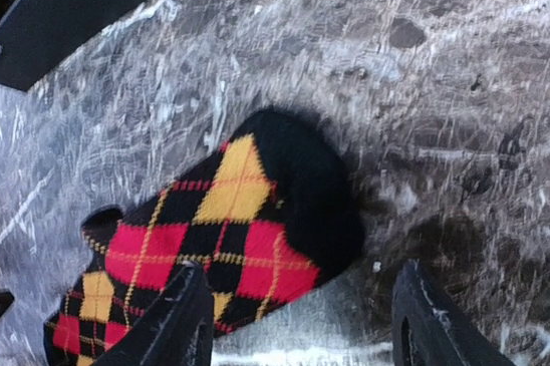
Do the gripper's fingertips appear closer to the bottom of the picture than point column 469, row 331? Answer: No.
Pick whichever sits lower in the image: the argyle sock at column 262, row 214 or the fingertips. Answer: The fingertips.
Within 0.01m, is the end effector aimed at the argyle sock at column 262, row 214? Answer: No.
